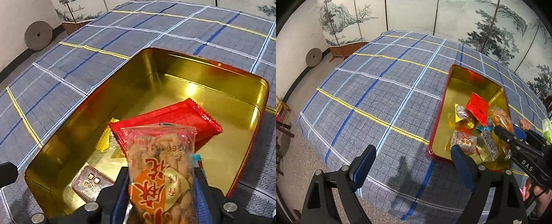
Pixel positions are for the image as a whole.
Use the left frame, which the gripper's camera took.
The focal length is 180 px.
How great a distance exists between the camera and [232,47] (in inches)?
11.72

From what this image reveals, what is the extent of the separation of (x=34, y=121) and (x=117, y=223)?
0.294 m

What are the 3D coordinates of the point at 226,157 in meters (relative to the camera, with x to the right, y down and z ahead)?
(0.092, 0.048, 0.172)

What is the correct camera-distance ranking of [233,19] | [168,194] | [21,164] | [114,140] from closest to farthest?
1. [168,194]
2. [114,140]
3. [21,164]
4. [233,19]

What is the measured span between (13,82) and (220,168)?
1.841 ft

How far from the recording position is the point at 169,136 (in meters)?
0.114

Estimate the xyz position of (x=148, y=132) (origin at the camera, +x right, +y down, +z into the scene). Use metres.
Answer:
(0.007, 0.013, 0.119)

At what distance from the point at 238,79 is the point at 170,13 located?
371 mm

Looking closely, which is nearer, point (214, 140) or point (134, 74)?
point (214, 140)

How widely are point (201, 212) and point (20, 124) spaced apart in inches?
13.93

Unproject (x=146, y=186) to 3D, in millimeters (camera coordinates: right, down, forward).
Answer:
(4, 41, 96)

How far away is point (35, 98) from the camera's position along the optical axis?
353 millimetres

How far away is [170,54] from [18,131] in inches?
11.80

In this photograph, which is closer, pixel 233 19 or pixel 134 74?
pixel 134 74

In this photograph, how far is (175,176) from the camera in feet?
0.320

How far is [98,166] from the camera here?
0.208 meters

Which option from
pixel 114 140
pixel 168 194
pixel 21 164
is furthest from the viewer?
pixel 21 164

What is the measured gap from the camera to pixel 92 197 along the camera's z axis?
6.24 inches

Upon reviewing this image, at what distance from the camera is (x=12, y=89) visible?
0.428 metres

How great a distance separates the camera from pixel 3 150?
11.00 inches

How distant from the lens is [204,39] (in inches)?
13.15

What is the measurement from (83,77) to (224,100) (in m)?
0.257

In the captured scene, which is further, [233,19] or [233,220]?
[233,19]
